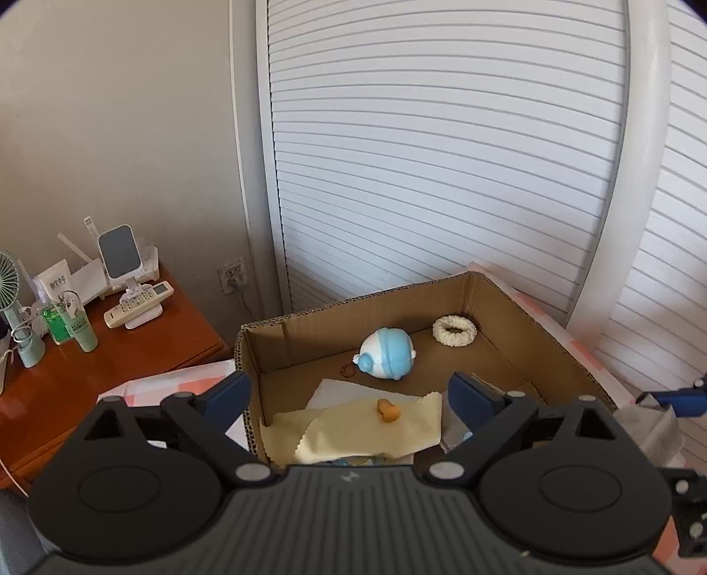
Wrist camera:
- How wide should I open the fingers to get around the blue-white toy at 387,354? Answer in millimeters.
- 47 mm, roughly.
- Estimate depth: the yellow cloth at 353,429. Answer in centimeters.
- Its depth is about 21 cm.
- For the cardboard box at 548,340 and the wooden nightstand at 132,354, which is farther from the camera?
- That would be the wooden nightstand.
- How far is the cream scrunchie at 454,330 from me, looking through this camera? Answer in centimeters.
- Maybe 34 cm.
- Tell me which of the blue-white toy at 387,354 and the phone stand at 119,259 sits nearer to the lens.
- The blue-white toy is nearer.
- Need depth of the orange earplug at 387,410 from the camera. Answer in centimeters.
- I'd estimate 23 cm.
